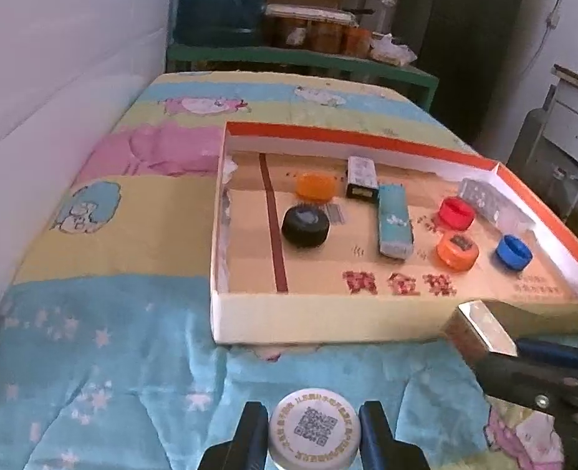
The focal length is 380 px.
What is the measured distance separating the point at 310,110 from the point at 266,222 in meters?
0.318

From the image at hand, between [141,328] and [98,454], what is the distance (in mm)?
68

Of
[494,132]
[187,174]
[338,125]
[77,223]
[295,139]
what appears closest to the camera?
[77,223]

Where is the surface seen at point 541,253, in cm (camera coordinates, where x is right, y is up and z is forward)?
(22.9, -0.6, 29.6)

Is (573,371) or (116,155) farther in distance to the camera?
(116,155)

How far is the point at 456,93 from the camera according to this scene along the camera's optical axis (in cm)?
205.7

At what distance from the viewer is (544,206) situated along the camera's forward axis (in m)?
0.313

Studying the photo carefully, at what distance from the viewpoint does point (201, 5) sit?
0.924 m

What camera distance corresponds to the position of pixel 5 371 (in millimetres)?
140

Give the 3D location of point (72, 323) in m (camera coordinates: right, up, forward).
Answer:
(-0.113, -0.040, 0.171)

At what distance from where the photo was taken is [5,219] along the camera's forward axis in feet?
0.618

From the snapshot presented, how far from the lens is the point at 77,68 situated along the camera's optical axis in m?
0.293

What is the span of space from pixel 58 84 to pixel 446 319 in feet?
1.078

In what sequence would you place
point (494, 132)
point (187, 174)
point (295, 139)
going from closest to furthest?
point (187, 174) → point (295, 139) → point (494, 132)

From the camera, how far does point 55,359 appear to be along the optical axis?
5.99 inches

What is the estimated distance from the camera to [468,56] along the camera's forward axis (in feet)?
6.270

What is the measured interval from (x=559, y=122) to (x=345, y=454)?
1.635 meters

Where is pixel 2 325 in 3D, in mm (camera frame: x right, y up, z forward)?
(-157, -39, 162)

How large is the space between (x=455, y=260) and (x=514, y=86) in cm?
238.8

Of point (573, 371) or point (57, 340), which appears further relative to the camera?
point (57, 340)

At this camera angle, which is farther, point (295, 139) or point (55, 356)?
point (295, 139)

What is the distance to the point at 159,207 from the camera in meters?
0.268

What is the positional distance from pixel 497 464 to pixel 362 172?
246 mm
